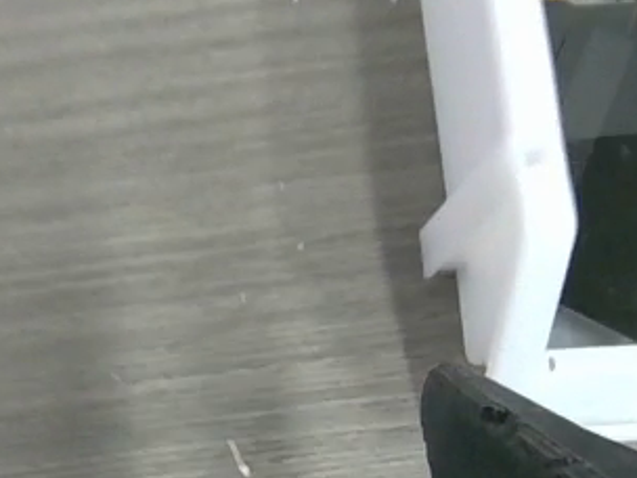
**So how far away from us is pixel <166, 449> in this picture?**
24 centimetres

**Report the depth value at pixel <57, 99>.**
27 centimetres

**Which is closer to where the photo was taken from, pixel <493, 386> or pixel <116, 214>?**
pixel <493, 386>

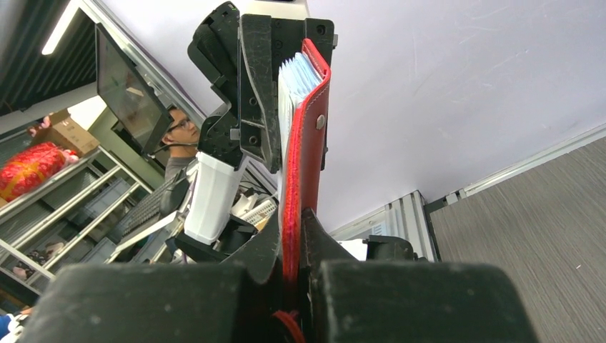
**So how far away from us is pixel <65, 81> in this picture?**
384 centimetres

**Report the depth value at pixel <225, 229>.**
51 centimetres

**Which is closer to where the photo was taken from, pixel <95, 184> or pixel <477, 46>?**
pixel <477, 46>

